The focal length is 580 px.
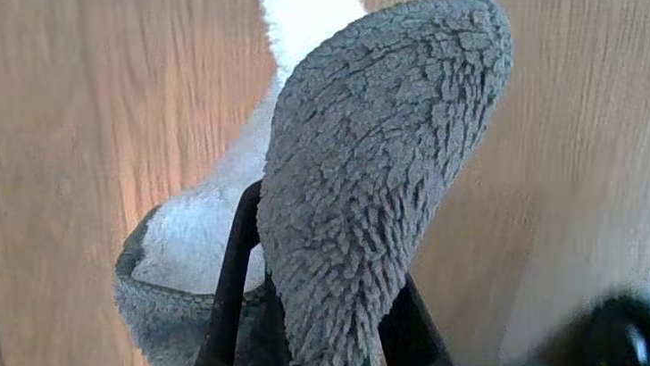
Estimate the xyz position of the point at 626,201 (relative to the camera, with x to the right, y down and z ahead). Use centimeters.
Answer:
(25.2, 1.7, 52.9)

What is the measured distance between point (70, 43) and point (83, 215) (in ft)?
0.48

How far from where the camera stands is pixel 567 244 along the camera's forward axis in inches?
21.36

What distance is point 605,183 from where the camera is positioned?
520 mm

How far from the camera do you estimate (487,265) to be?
1.788ft

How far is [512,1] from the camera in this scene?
0.45 metres

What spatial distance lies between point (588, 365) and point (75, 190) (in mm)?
468

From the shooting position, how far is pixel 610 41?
0.47 metres

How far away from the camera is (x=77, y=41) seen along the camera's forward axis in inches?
16.64

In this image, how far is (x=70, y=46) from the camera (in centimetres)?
42.4

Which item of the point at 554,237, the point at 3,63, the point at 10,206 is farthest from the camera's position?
the point at 554,237

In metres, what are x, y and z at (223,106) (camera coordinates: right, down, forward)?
(-0.081, -0.059, 0.459)

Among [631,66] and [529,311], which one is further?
[529,311]

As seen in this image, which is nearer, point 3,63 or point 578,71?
point 3,63

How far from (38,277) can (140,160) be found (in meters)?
0.15

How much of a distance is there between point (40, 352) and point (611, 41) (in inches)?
22.17

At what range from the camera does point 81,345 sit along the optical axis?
540 mm

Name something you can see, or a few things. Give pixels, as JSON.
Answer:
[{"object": "cloth", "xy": [370, 190]}]
